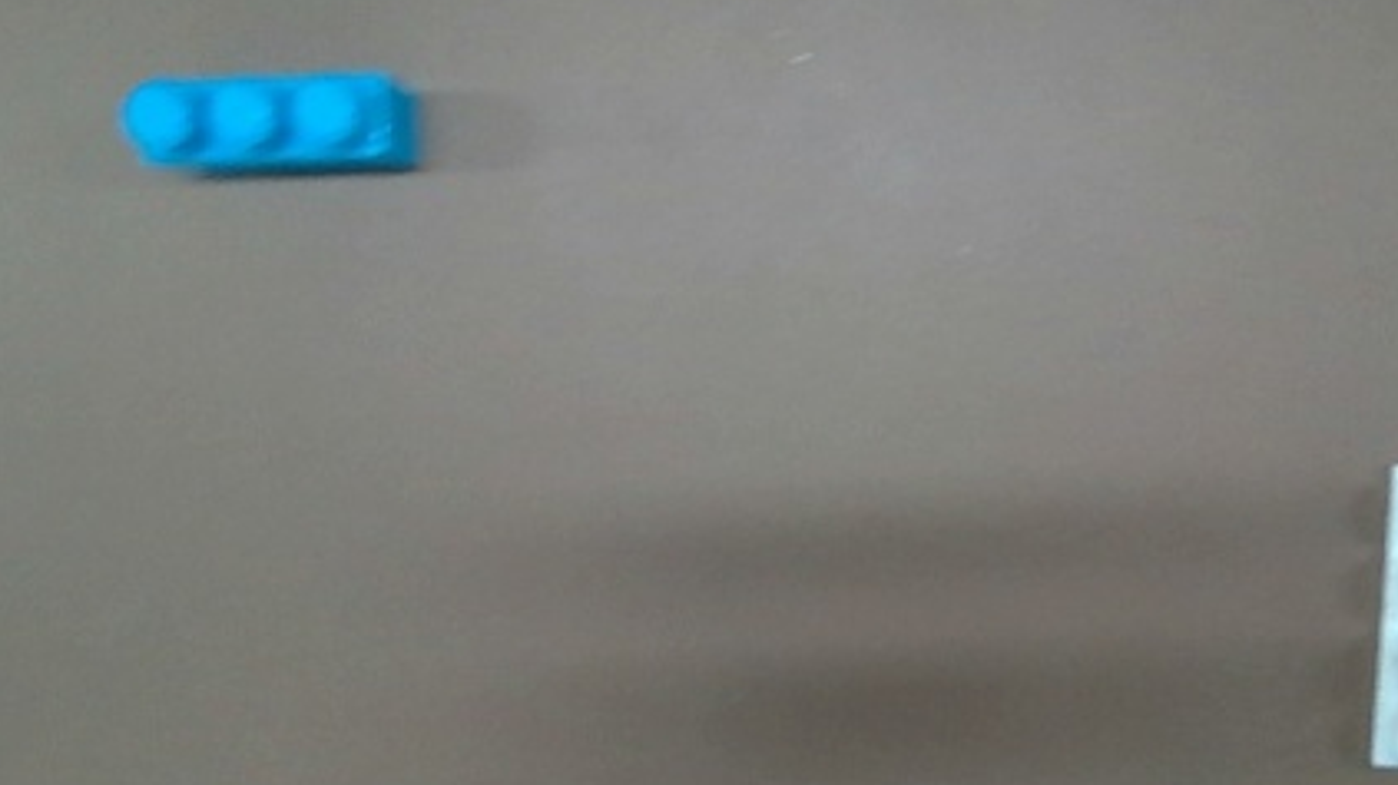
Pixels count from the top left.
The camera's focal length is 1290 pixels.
How wide is the blue brick, so I know how far to open the claw? Reply in plain English.
=> Width-wise, the blue brick comes in at 3.9 cm.
